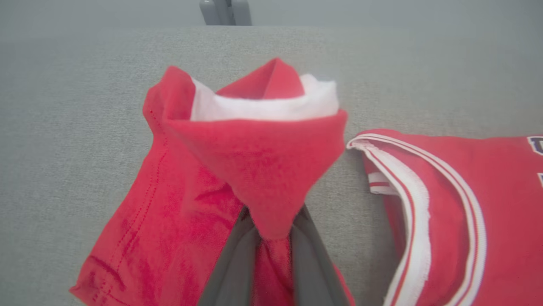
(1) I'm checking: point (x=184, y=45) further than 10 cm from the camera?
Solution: yes
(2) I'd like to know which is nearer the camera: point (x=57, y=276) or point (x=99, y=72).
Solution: I'd say point (x=57, y=276).
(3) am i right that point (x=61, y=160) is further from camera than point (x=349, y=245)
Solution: yes
